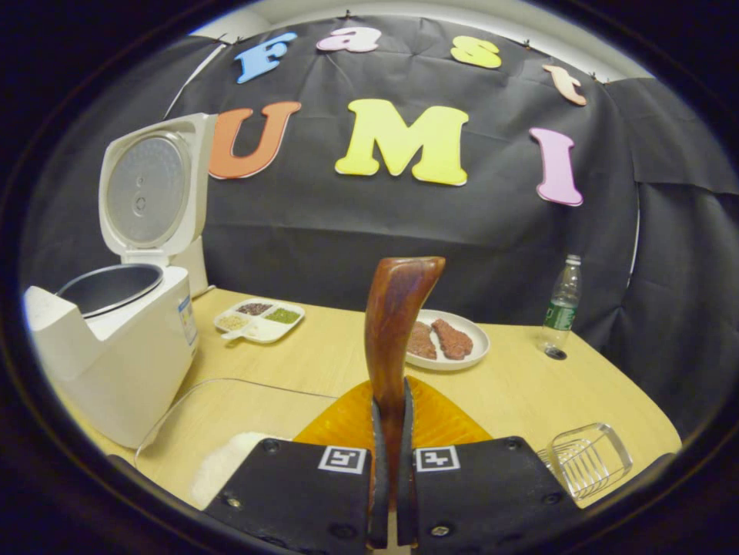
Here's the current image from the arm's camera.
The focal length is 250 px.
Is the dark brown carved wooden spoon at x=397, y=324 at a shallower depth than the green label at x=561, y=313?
Yes
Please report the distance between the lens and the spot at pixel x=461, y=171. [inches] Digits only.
22.7
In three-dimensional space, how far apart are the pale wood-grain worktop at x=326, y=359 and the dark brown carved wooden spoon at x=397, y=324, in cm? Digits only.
31.1
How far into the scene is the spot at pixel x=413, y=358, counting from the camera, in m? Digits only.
0.365
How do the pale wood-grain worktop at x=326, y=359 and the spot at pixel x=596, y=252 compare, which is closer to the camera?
pale wood-grain worktop at x=326, y=359
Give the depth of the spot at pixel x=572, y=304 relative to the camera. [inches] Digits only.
14.1
